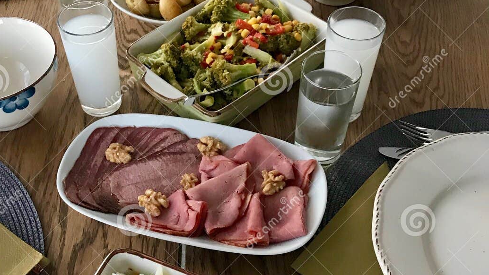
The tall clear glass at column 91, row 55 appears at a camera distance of 82.8 centimetres.
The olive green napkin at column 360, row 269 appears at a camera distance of 71.7 centimetres.
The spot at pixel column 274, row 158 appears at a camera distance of 75.9 centimetres.
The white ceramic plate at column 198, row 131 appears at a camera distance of 80.9 centimetres.
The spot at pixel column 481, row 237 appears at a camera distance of 73.3 centimetres.
